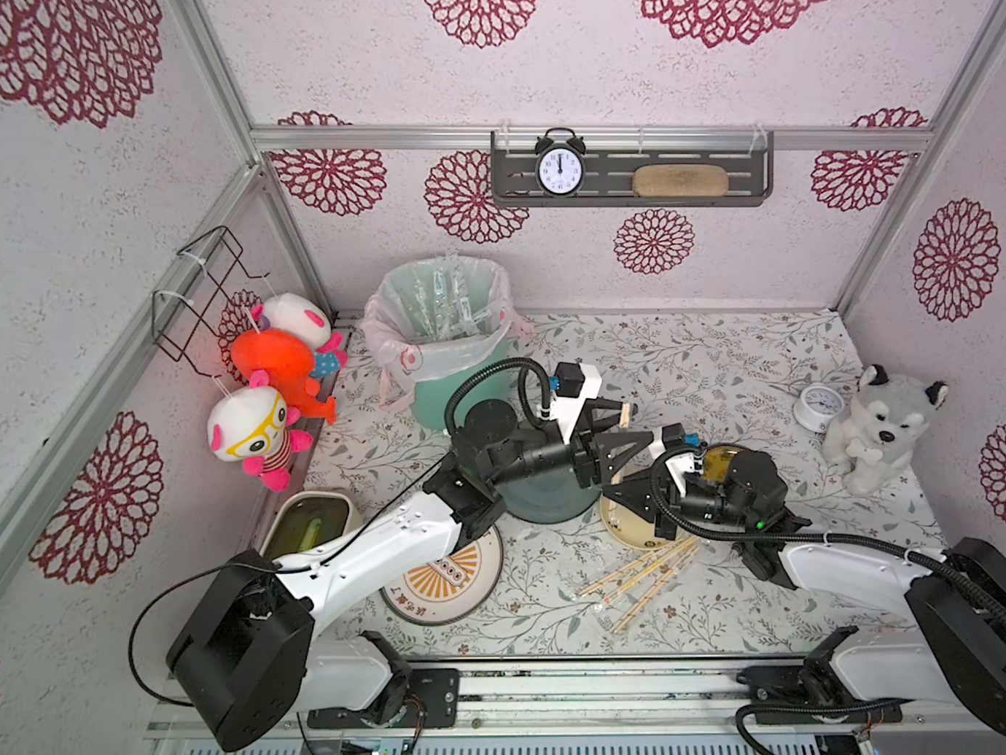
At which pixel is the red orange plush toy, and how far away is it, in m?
(300, 388), 0.982 m
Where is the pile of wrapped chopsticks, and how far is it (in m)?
(617, 594), 0.845 m
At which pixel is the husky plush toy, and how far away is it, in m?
(875, 438), 0.856 m
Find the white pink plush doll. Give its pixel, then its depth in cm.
(329, 348), 103.0 cm
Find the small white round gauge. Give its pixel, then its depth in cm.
(817, 405), 103.1 cm
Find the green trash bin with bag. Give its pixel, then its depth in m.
(430, 314), 0.944 m
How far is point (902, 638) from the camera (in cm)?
58.1
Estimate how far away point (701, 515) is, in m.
0.707
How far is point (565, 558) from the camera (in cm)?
88.7
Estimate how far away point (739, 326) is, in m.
1.222
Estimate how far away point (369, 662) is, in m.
0.617
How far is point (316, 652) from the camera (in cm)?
53.3
